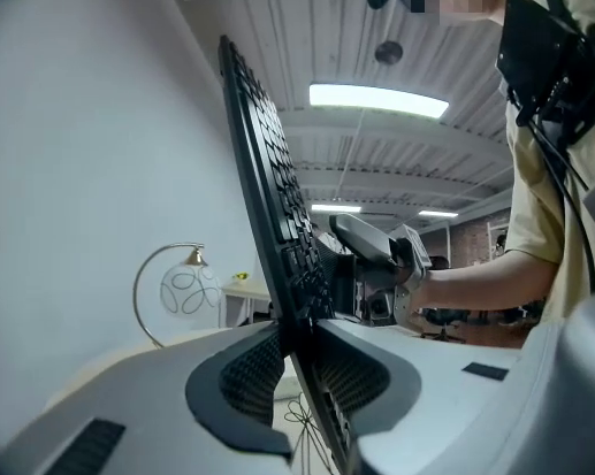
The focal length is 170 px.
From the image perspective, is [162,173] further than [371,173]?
No

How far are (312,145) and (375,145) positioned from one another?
3.433 ft

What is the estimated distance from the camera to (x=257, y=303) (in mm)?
2973

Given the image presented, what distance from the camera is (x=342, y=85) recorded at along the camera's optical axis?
0.981m

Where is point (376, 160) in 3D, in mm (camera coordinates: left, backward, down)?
(-1497, -2922, -1455)

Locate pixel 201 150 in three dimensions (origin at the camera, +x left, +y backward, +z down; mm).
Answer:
(850, -1327, -770)

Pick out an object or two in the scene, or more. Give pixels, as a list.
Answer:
- keyboard (273, 205)

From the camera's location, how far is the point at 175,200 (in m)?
1.120

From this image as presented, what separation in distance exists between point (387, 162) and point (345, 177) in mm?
877

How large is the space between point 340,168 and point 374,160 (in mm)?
703

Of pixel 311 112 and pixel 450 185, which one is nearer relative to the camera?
pixel 311 112

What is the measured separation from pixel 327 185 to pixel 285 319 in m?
3.514

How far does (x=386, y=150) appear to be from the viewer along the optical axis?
2558mm

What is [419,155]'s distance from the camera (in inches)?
100.60

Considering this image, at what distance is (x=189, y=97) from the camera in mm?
997

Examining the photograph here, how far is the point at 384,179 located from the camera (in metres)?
3.334

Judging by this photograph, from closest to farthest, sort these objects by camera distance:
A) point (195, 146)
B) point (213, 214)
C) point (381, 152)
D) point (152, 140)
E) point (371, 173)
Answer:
point (152, 140) < point (195, 146) < point (213, 214) < point (381, 152) < point (371, 173)

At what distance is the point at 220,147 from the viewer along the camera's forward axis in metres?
1.605
